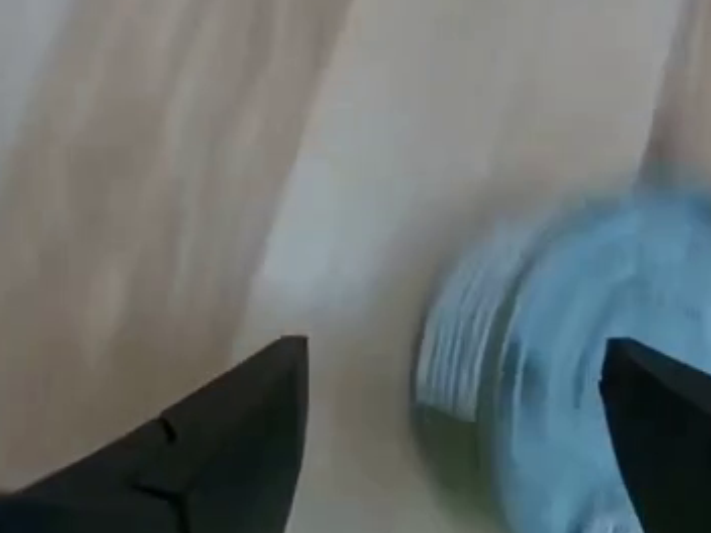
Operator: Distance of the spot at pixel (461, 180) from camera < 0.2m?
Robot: yes
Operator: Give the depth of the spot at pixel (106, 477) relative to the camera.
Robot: around 0.064m
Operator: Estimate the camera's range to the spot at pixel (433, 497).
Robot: around 0.142m
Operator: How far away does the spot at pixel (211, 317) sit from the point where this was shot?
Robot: around 0.122m
